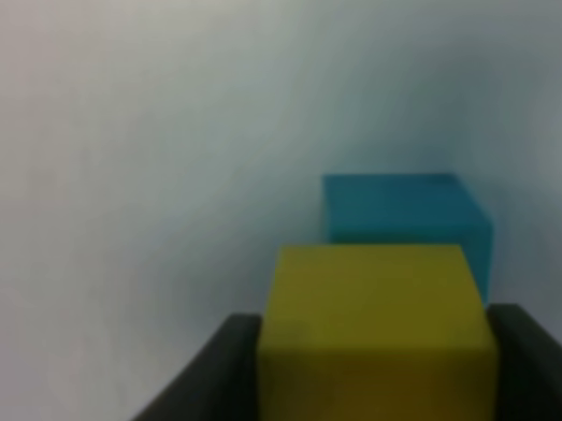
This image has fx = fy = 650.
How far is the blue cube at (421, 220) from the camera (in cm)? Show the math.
Actual size: about 5.0 cm
Opposite edges: (324, 182), (491, 247)
Size in pixels = sqrt((491 - 324)^2 + (247 - 182)^2) = 179 px
Distance from the camera = focal length * actual size / size in pixels = 650 * 5.0 / 179 = 18.2 cm
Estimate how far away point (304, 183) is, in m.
0.19
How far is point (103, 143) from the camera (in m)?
0.18
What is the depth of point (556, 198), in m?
0.20
